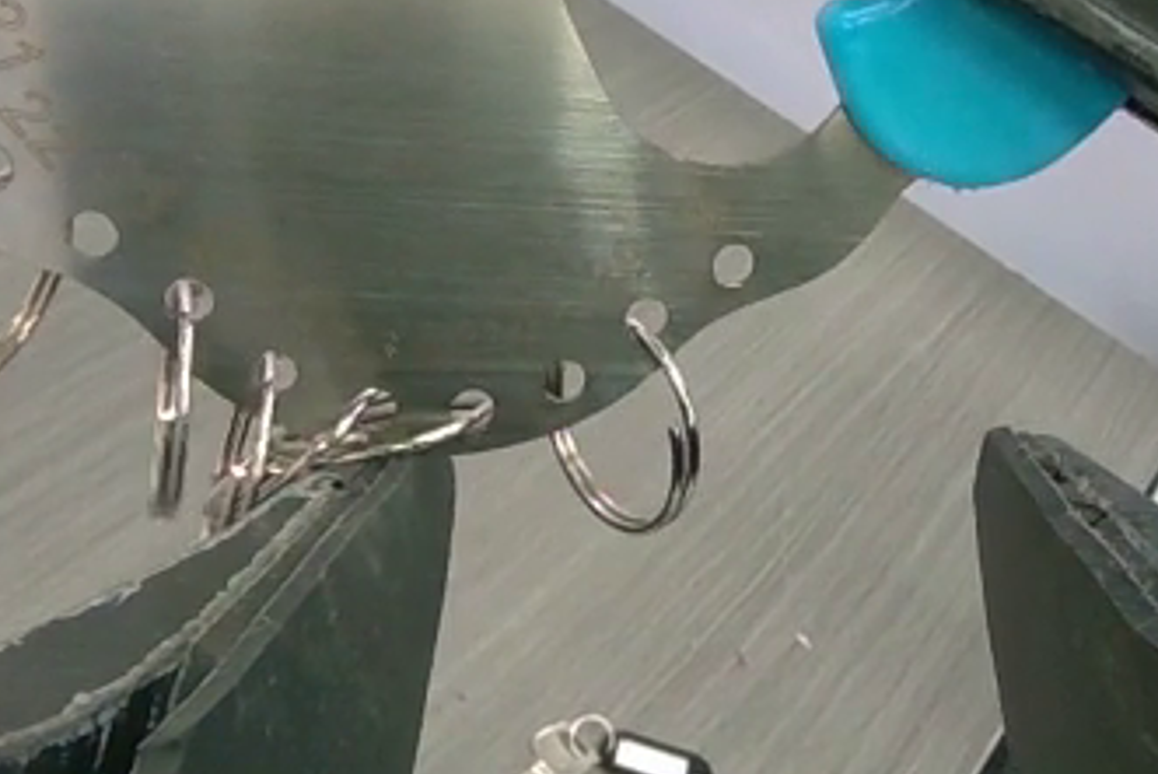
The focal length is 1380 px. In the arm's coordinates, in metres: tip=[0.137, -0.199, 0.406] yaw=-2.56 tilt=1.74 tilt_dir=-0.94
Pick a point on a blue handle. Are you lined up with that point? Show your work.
Blue handle: at (963, 85)
Where the gripper would land if lowered straight down: (721, 462)
Error right in the picture ≈ 0.008 m
Error up in the picture ≈ 0.004 m
Picture right, in the arm's axes = (cos(yaw), sin(yaw)) = (cos(-2.56), sin(-2.56)) = (-0.836, -0.549)
Picture up, in the arm's axes = (-sin(yaw), cos(yaw)) = (0.549, -0.836)
Move = error right × picture right + error up × picture up = 0.008 × (-0.836, -0.549) + 0.004 × (0.549, -0.836) = (-0.004, -0.008) m
Goal = tip + move = (0.137, -0.199) + (-0.004, -0.008) = (0.133, -0.207) m
Length of the move = √((-0.004)² + (-0.008)²) = 0.009 m
Lined up (within 0.02 m)? 0.009 < 0.02, so yes
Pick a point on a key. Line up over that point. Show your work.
Key: at (558, 758)
Where the gripper would land if lowered straight down: (721, 462)
Error right in the picture ≈ 0.047 m (as if seen from straight overhead; perspective puts the point's pixel left of the landing spot)
Error up in the picture ≈ 0.198 m (as if seen from straight overhead; perspective puts the point's pixel below the landing spot)
Picture right, in the arm's axes = (cos(yaw), sin(yaw)) = (cos(-2.56), sin(-2.56)) = (-0.836, -0.549)
Picture up, in the arm's axes = (-sin(yaw), cos(yaw)) = (0.549, -0.836)
Move = error right × picture right + error up × picture up = 0.047 × (-0.836, -0.549) + 0.198 × (0.549, -0.836) = (0.069, -0.191) m
Goal = tip + move = (0.137, -0.199) + (0.069, -0.191) = (0.206, -0.390) m
Length of the move = √(0.069² + (-0.191)²) = 0.203 m
Already lined up (within 0.02 m)? 0.203 ≥ 0.02, so no
